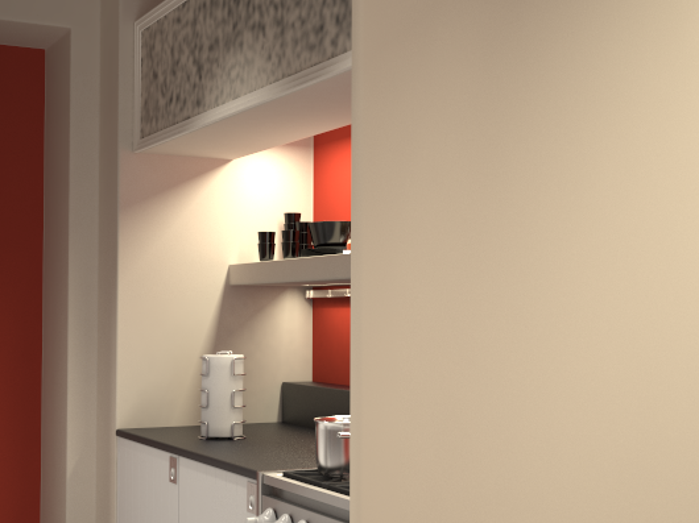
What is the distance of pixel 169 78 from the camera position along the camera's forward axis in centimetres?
419

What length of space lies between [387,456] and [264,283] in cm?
412

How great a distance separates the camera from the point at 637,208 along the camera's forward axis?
0.79ft

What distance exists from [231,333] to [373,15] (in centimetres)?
436

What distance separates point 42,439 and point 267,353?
1.07m

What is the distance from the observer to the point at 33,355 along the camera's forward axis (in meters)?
4.99

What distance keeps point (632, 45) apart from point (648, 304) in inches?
2.1

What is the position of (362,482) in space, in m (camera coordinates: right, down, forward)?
(0.00, 0.07, 0.34)

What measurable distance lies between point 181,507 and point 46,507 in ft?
4.33

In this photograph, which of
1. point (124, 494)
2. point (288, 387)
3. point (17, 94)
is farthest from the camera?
point (17, 94)

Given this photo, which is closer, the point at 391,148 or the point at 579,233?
the point at 579,233

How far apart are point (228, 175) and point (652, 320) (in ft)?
14.7

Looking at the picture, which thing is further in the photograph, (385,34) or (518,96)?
(385,34)

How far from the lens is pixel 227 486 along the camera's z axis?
3444 millimetres

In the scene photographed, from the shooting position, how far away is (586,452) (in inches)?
10.0

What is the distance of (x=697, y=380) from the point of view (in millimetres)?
225

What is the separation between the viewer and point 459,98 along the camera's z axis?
0.30m

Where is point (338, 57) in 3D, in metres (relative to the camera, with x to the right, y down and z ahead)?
(-0.03, -0.52, 3.01)

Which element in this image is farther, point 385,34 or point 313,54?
point 313,54

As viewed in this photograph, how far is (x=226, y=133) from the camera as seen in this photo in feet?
13.2

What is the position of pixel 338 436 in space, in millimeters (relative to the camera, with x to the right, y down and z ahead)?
(-29, 460, 3057)

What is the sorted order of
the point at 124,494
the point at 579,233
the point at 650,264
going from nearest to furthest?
the point at 650,264 → the point at 579,233 → the point at 124,494

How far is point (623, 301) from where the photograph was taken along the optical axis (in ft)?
0.80
